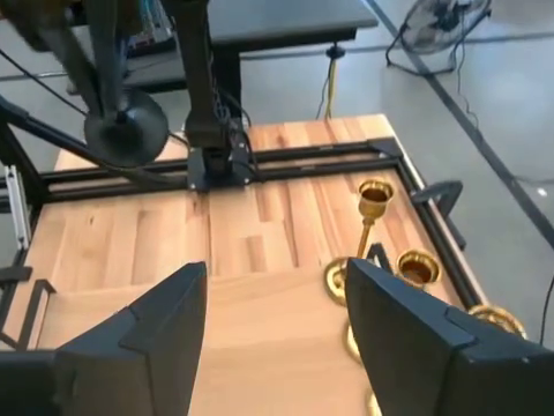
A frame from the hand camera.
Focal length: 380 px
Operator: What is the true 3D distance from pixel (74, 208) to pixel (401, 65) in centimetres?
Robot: 253.9 centimeters.
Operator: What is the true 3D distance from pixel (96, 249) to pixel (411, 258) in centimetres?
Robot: 55.7 centimeters.
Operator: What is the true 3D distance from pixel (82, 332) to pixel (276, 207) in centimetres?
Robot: 41.4 centimeters.
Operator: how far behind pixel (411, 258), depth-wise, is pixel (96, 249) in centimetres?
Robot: 34.8 centimeters.
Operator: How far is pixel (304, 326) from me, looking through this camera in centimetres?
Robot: 42.3 centimeters.
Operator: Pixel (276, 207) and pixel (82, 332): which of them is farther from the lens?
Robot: Pixel (276, 207).
